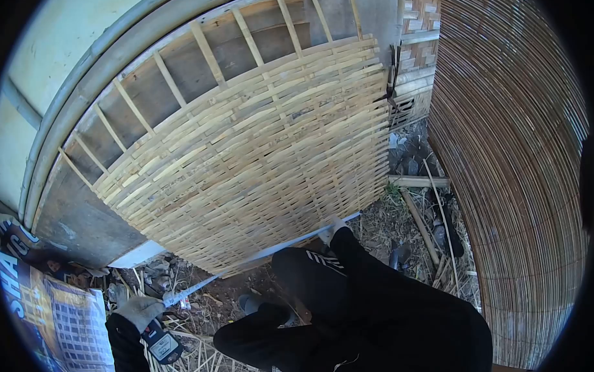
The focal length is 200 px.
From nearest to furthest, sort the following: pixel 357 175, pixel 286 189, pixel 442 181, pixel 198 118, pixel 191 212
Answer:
pixel 198 118
pixel 191 212
pixel 286 189
pixel 357 175
pixel 442 181

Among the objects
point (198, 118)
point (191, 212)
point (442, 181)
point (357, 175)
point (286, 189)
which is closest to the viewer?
point (198, 118)

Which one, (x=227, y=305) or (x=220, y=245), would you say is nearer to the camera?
(x=220, y=245)

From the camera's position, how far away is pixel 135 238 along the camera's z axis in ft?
2.35

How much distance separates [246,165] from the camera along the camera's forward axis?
21.85 inches

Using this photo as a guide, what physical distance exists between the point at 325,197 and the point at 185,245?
0.59 meters

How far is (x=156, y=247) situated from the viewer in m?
0.96

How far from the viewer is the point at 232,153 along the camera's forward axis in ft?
1.68

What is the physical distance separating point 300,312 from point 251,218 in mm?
517

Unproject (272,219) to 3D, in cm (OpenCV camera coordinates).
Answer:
(-9.1, 12.7, 74.6)

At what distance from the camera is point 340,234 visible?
2.028ft

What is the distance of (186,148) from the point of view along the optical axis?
444 millimetres

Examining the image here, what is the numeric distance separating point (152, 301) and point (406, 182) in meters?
1.18

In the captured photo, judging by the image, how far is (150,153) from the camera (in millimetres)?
403

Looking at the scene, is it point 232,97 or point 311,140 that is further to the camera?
point 311,140

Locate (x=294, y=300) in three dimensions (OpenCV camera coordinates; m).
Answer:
(-0.012, 0.556, 0.858)

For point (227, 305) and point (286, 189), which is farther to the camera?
point (227, 305)

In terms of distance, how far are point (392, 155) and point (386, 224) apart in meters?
0.39

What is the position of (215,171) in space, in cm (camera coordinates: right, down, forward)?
(-22.4, -4.1, 51.9)

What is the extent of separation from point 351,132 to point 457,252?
920mm

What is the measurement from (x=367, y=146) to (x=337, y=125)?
18.7 cm

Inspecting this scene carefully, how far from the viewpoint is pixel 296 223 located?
817 mm

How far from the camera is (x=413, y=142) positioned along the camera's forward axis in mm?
1090
